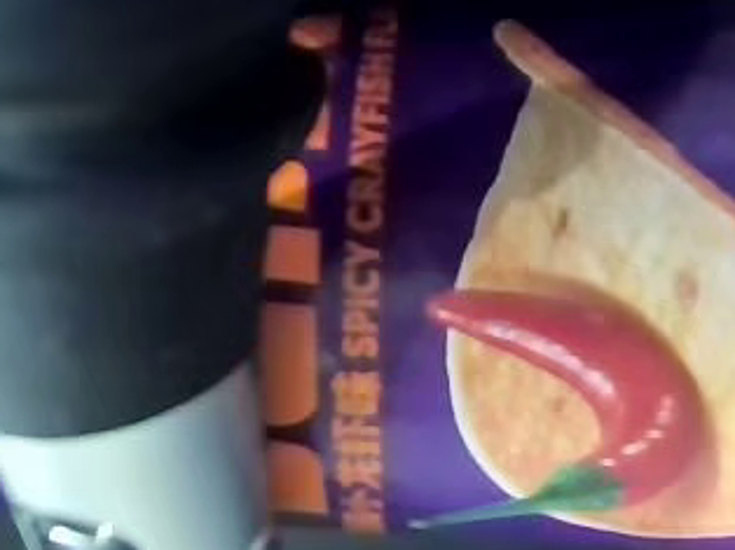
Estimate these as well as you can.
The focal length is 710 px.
As the crow flies, the surface at x=195, y=331 to the surface at x=474, y=495 is 3.6 cm.
Measured point to point, the surface at x=375, y=87 and the surface at x=715, y=406 are 4.7 cm apart.
The surface at x=474, y=495 has a depth from the camera of 7.6 cm.
